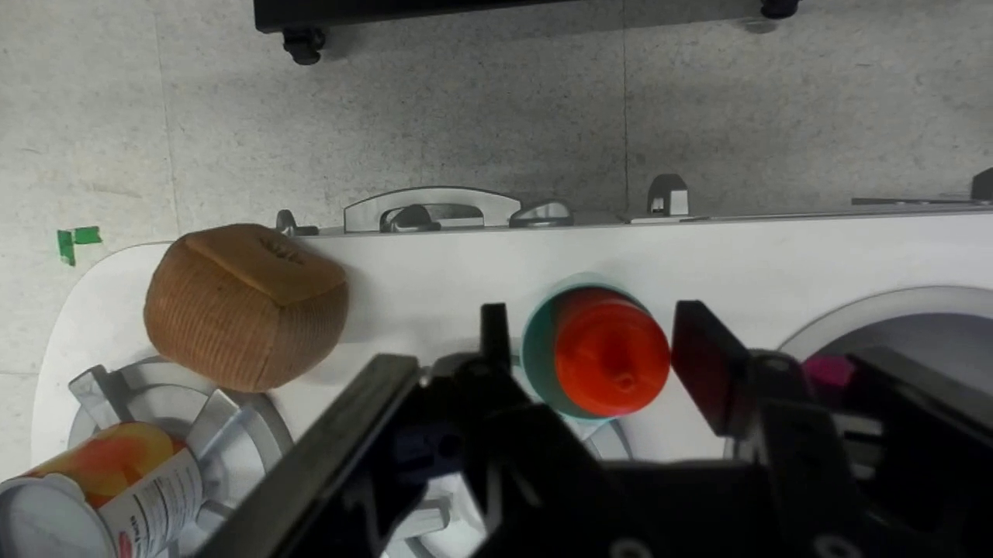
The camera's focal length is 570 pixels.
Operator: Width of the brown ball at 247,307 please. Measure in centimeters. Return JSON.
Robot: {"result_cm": 7.6}
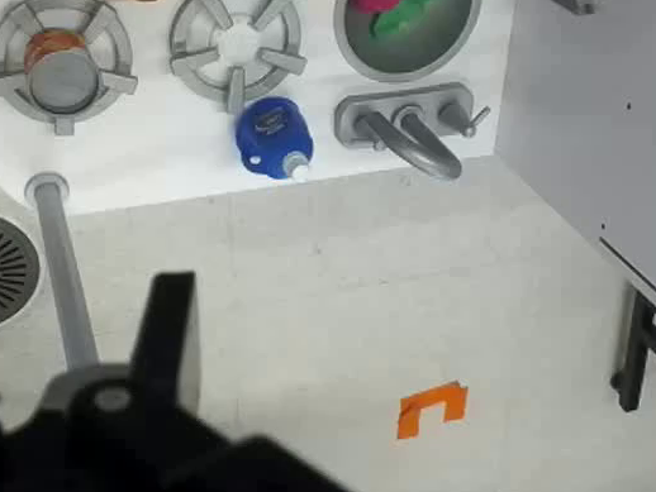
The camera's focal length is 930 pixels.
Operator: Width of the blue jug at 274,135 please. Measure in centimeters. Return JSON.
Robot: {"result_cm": 7.6}
